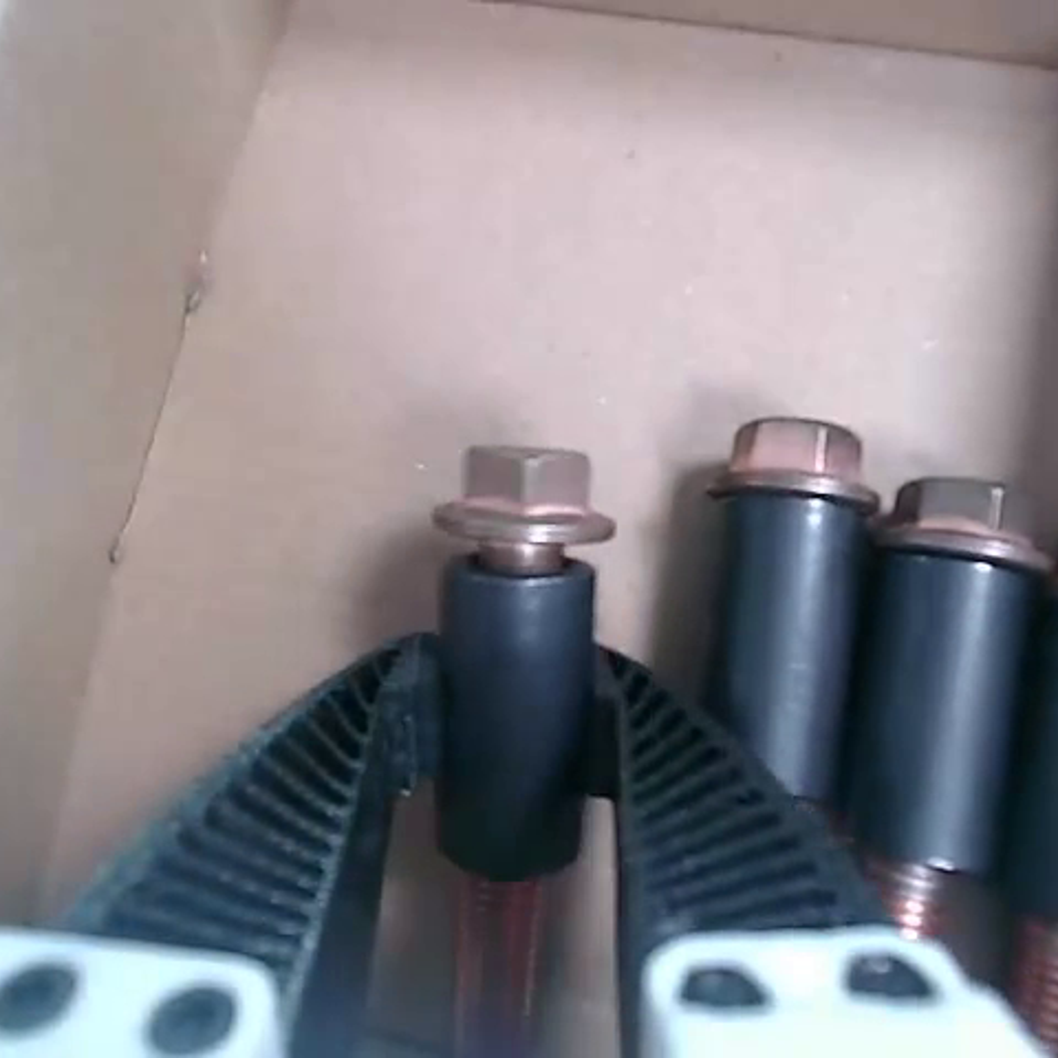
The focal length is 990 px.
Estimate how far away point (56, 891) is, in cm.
13.9
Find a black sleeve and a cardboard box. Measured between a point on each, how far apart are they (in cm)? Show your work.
Black sleeve: pixel (790, 640), depth: about 11.5 cm
Cardboard box: pixel (71, 441), depth: about 13.2 cm
Difference across the image: about 9.4 cm
Depth difference = 13.2 - 11.5 = 1.7 cm
Straight-line distance = sqrt(difference across the image^2 + depth difference^2) = sqrt(9.4^2 + 1.7^2) = 9.6 cm
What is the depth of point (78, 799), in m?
0.141
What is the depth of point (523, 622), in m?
0.113
